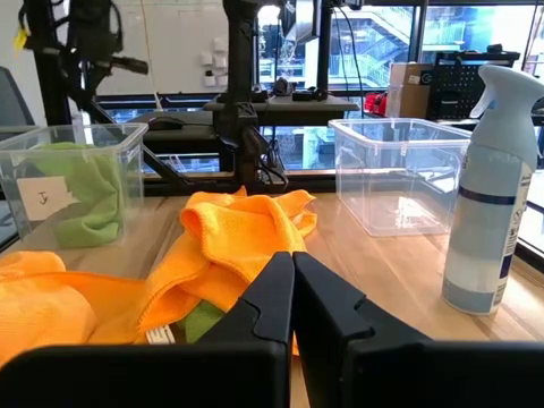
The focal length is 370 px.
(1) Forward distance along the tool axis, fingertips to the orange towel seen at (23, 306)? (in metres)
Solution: About 0.153 m
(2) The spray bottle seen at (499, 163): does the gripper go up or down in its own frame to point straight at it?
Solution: Down
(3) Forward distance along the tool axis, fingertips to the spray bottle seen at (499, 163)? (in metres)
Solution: About 0.227 m
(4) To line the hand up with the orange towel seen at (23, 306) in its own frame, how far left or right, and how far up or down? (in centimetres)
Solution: 20.4 cm to the left, then 12.6 cm down
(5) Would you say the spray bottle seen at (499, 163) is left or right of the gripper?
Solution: Right
